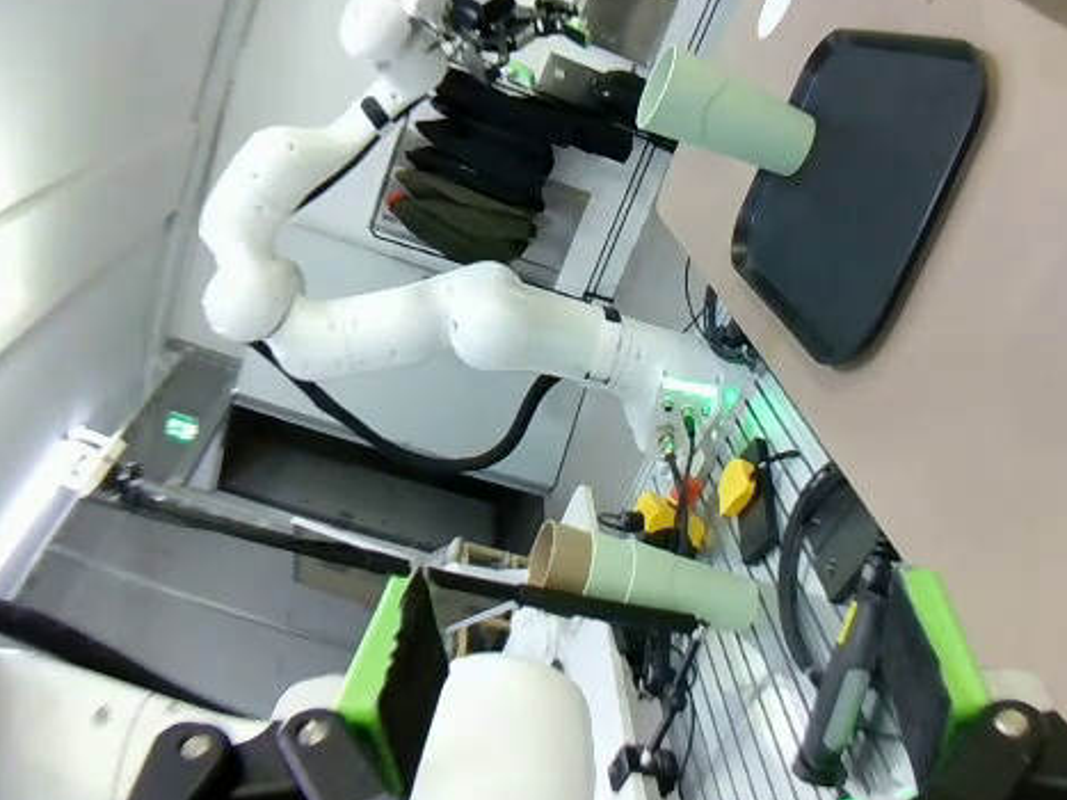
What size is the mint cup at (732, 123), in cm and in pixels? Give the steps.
True size: about 17.1 cm
Edges: (647, 81), (805, 159)
Size in pixels = sqrt((805 - 647)^2 + (159 - 81)^2) = 176 px
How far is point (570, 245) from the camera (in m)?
4.595
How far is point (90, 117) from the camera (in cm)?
279.2
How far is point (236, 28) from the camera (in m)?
3.799
